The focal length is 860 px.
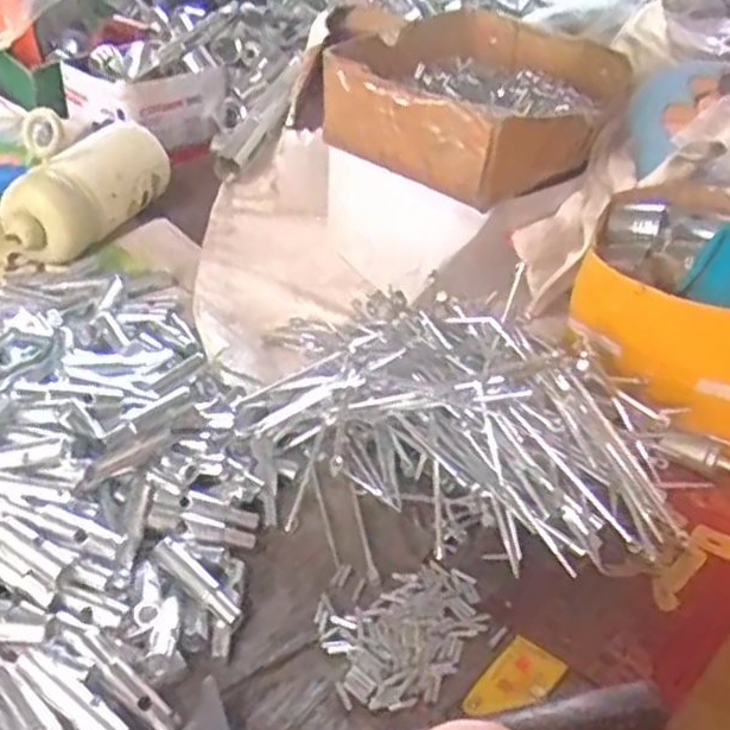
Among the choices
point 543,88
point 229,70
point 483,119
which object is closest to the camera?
point 483,119

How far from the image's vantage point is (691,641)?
0.370 m

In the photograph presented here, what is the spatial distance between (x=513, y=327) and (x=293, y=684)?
216 millimetres

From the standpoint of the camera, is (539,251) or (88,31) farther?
(88,31)

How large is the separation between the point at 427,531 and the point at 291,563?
0.069 m

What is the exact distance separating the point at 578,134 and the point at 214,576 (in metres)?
0.348

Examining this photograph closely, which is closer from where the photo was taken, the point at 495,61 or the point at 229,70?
the point at 495,61

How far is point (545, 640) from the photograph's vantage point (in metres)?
0.370

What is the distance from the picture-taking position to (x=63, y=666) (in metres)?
0.321

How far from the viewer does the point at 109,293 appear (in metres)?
0.574

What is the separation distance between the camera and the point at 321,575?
40.4 cm

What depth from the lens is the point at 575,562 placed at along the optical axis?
40.3cm

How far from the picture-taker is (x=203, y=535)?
39.8 centimetres

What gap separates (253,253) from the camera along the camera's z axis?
2.174 feet

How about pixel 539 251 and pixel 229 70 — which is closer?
pixel 539 251

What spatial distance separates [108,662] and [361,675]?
0.100 meters

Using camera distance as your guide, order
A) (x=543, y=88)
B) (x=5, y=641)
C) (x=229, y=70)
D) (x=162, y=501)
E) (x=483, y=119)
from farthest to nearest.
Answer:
(x=229, y=70) → (x=543, y=88) → (x=483, y=119) → (x=162, y=501) → (x=5, y=641)

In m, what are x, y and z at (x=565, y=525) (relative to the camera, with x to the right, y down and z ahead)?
(0.096, 0.077, 0.413)

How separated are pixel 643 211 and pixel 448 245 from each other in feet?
0.398

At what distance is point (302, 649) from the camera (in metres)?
0.366

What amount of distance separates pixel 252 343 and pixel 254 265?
0.357ft

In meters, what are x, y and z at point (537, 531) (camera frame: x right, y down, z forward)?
(0.081, 0.079, 0.409)

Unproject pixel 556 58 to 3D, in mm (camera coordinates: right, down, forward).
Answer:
(141, -226, 633)
